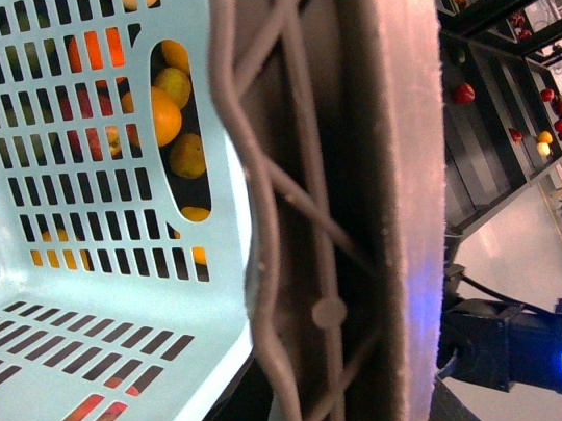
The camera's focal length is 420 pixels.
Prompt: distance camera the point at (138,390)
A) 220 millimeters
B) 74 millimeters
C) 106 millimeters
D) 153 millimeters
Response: A

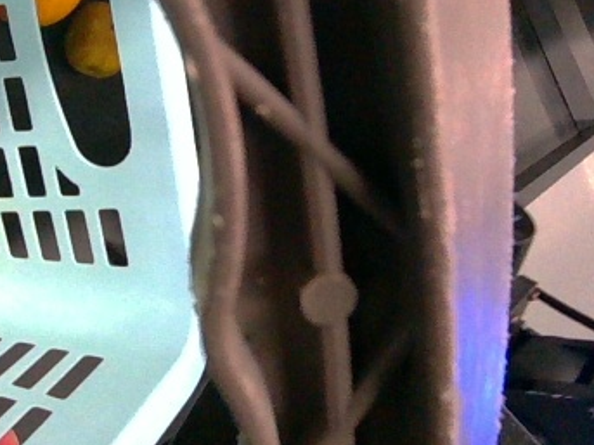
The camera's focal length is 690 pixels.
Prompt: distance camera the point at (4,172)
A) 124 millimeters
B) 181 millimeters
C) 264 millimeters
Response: C

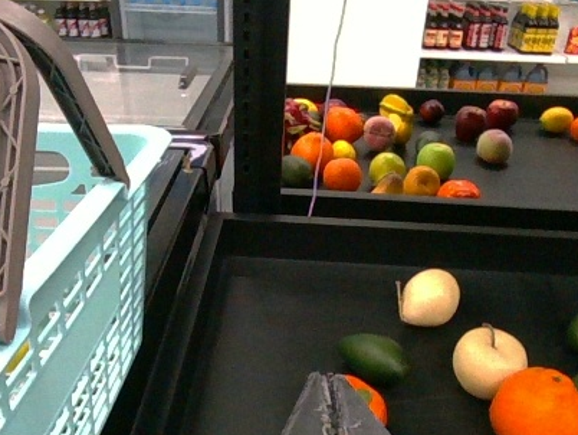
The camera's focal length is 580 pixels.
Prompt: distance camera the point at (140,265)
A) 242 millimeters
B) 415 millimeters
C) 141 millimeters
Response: B

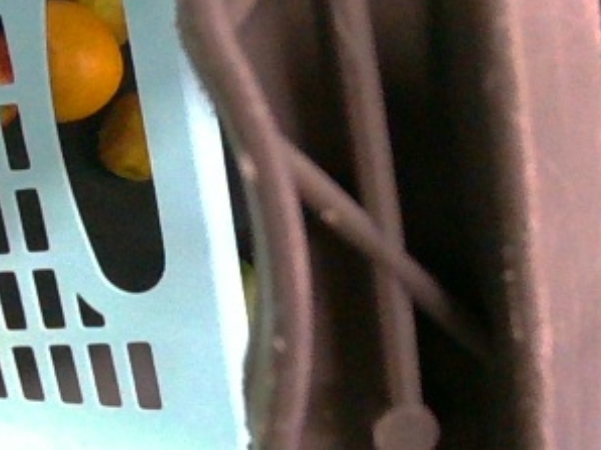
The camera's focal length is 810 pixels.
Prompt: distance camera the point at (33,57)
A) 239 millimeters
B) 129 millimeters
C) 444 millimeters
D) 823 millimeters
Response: A

